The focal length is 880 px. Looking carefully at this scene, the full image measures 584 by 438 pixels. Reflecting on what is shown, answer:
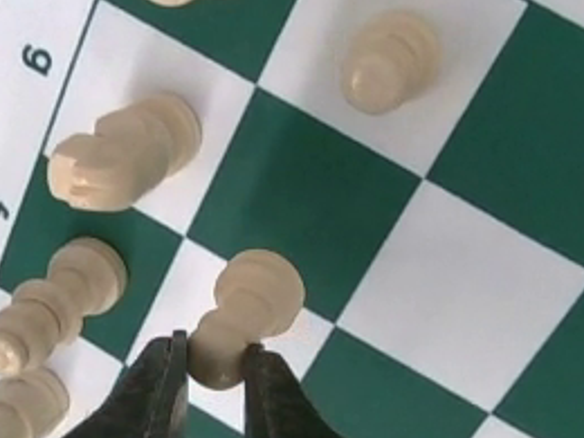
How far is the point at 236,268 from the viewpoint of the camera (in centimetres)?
15.7

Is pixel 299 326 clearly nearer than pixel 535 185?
No

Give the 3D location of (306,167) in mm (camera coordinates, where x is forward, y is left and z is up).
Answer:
(176, -3, 10)

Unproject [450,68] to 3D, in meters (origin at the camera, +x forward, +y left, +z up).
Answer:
(0.163, -0.028, 0.027)

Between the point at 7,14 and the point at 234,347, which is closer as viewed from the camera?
the point at 234,347

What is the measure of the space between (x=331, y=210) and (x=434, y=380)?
4.2cm

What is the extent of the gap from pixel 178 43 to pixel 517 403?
0.100 metres

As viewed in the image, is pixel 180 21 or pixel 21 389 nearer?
pixel 180 21

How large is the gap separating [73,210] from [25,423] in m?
0.051

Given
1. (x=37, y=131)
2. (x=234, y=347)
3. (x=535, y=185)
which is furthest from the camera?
(x=37, y=131)

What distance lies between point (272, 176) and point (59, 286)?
0.048 m

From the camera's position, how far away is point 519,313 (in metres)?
0.175

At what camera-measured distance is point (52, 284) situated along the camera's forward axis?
173mm

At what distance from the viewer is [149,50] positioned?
176mm

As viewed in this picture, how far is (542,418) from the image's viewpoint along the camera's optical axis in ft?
0.595

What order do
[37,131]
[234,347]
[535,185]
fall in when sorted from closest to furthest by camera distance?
[234,347]
[535,185]
[37,131]

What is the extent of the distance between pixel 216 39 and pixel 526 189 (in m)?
0.065

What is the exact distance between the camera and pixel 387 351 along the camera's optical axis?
0.606 feet

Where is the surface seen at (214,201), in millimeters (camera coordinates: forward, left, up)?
(183, 16, 4)

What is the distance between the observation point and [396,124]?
0.169m

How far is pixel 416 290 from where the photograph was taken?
7.05 inches

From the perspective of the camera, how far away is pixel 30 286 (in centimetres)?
17.1

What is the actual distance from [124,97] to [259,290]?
0.179ft
